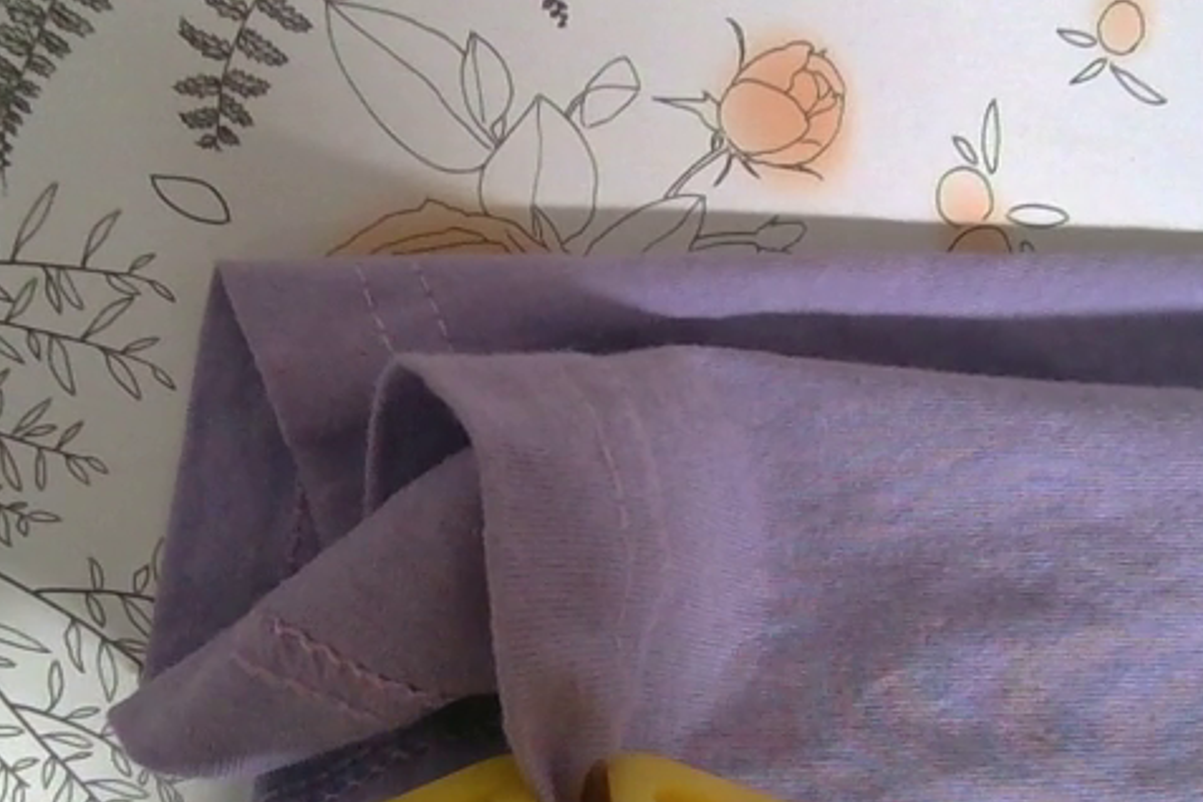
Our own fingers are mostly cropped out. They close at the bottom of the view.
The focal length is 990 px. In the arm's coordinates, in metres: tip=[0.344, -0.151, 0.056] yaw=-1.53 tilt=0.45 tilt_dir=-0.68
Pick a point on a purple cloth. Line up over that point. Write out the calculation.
Purple cloth: pixel (957, 551)
Going straight down, the gripper lands at: (577, 797)
Error right in the picture ≈ 0.054 m
Error up in the picture ≈ 0.016 m
Picture right, in the arm's axes = (cos(yaw), sin(yaw)) = (cos(-1.53), sin(-1.53)) = (0.041, -0.999)
Picture up, in the arm's axes = (-sin(yaw), cos(yaw)) = (0.999, 0.041)
Move = error right × picture right + error up × picture up = 0.054 × (0.041, -0.999) + 0.016 × (0.999, 0.041) = (0.018, -0.053) m
New position = tip + move = (0.344, -0.151) + (0.018, -0.053) = (0.362, -0.204) m
Distance to move = √(0.018² + (-0.053)²) = 0.056 m
Lined up already (within 0.02 m)? 0.056 ≥ 0.02, so no
